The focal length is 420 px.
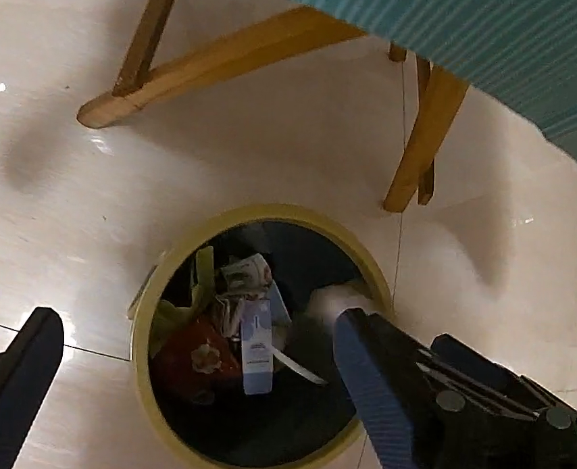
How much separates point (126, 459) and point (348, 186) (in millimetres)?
512

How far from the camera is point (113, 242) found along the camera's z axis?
484 mm

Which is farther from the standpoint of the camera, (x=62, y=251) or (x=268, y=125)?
(x=268, y=125)

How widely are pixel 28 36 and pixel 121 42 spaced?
0.14m

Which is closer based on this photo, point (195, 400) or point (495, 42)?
point (495, 42)

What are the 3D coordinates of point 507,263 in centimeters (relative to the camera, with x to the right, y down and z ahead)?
(48.6, 6.9, 82.1)

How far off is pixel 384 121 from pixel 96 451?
687 mm

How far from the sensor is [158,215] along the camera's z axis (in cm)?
51.5

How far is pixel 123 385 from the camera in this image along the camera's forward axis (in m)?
0.47

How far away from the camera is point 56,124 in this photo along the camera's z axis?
0.47m

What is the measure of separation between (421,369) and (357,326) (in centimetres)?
2.1

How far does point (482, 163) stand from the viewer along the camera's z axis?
82.8 centimetres

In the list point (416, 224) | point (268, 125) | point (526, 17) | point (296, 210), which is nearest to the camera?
point (526, 17)

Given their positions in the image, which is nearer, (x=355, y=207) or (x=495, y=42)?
(x=495, y=42)

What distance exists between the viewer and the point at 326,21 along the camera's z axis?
0.26 meters

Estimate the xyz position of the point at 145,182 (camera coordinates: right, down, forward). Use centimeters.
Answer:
(-18.4, -6.7, 51.4)

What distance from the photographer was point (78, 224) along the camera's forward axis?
1.535 ft

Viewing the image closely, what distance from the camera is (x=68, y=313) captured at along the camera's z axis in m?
0.45

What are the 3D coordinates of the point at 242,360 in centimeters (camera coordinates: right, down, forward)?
(-4.7, 13.8, 44.0)

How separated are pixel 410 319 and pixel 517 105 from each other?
0.60m

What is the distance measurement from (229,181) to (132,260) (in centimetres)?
17.2

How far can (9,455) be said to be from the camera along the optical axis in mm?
64

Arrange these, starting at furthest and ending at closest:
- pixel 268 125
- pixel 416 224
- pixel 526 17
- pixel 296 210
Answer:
1. pixel 416 224
2. pixel 268 125
3. pixel 296 210
4. pixel 526 17
